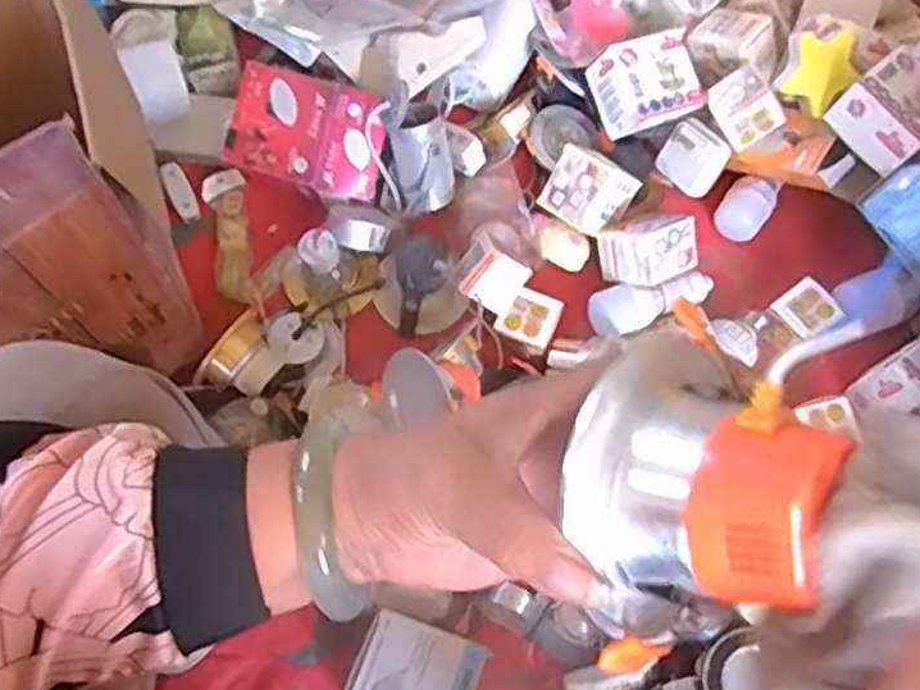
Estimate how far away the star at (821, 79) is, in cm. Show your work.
Endpoints: (850, 29), (808, 114)
Actual span ≈ 9.0 cm
Span in pixels = √((850 - 808)² + (114 - 29)²) = 95 px
Focal length ≈ 890 px
Distance from the camera = focal length × actual span / span in pixels = 890 × 9.0 / 95 = 84.3 cm
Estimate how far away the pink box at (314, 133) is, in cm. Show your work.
Endpoints: (231, 114), (381, 155)
Actual span ≈ 15.6 cm
Span in pixels = √((381 - 231)² + (155 - 114)²) = 156 px
Distance from the camera = focal length × actual span / span in pixels = 890 × 15.6 / 156 = 89.0 cm
